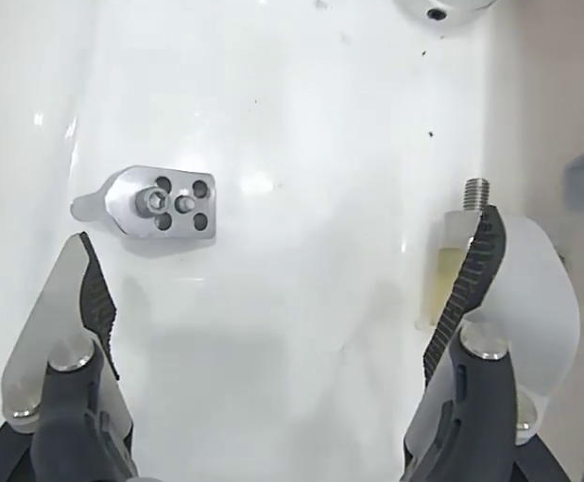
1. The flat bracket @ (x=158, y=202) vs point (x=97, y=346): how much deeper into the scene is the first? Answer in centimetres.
approx. 5.9 cm
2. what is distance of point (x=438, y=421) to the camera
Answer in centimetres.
approx. 7.5 cm
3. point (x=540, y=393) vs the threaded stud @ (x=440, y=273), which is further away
the threaded stud @ (x=440, y=273)
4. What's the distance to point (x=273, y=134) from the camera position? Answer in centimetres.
approx. 17.8 cm
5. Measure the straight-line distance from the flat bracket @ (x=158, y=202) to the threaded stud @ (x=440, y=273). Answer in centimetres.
approx. 10.5 cm
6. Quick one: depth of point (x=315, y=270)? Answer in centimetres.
approx. 17.7 cm
